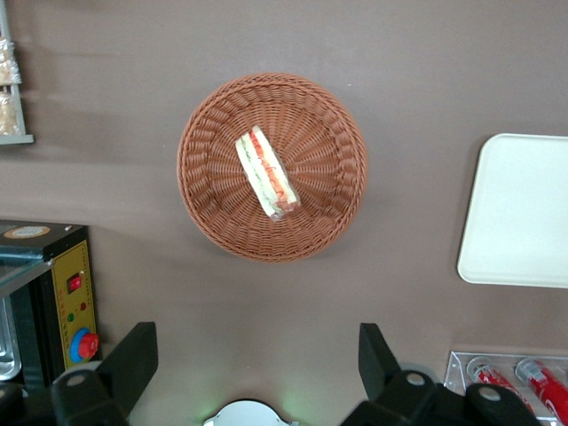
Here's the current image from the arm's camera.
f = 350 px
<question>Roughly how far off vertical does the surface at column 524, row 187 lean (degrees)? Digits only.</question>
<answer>90</answer>
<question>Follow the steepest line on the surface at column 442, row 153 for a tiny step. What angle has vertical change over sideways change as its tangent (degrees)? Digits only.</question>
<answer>0</answer>
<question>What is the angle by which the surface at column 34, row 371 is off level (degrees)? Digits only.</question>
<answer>1</answer>
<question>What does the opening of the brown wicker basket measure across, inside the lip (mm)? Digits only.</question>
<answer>275</answer>
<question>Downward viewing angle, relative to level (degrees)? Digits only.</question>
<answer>75</answer>
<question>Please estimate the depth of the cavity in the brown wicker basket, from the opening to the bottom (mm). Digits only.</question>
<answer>44</answer>
